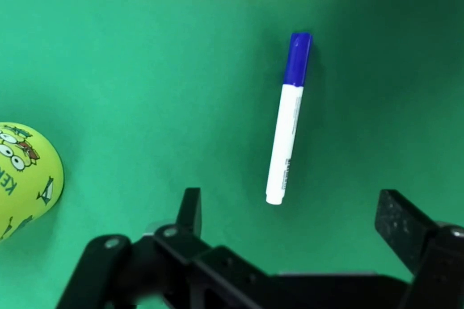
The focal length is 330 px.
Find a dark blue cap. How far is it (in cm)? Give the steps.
Pixel: (300, 43)
Endpoints: (293, 85), (302, 33)
Size in pixels = √((302 − 293)² + (85 − 33)²) = 53 px
Real size ≈ 3.7 cm
Depth = focal length × real size ÷ size in pixels = 330 × 3.7 ÷ 53 = 23.0 cm
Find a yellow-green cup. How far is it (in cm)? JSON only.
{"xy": [2, 168], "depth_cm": 20.5}
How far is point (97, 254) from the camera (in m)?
0.101
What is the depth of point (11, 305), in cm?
29.7
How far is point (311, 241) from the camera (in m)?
0.284
